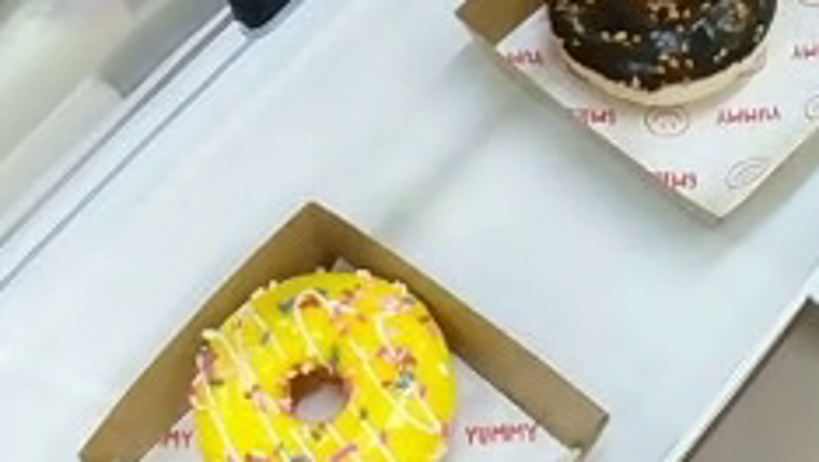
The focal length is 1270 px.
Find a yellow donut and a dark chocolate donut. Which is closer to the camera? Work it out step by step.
Yellow donut: at (358, 330), depth ≈ 43.3 cm
Dark chocolate donut: at (663, 40), depth ≈ 48.9 cm
Comparison: 43.3 < 48.9
Closer: yellow donut
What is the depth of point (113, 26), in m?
0.322
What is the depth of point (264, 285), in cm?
45.6
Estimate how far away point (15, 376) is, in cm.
47.1
